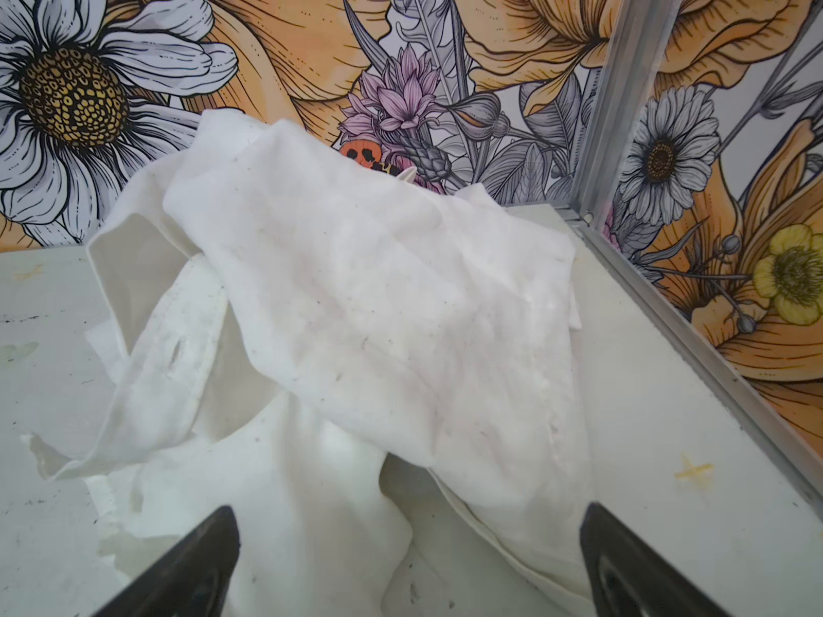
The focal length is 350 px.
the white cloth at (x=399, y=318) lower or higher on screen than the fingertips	Higher.
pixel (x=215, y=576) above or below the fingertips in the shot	Below.
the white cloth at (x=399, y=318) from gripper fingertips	3.3 inches.
